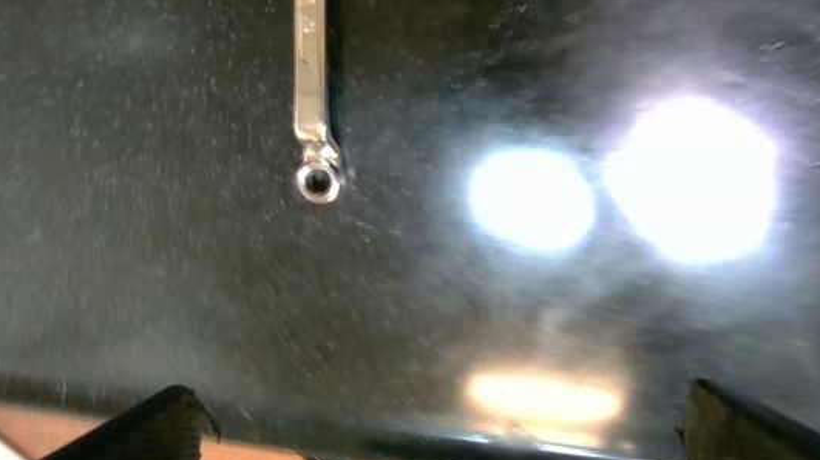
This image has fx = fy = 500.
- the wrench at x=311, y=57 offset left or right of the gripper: Left 6 centimetres.
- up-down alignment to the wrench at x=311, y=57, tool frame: Up 5 centimetres.
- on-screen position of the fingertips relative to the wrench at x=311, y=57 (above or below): Below.
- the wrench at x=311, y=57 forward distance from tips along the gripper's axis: 14 centimetres.
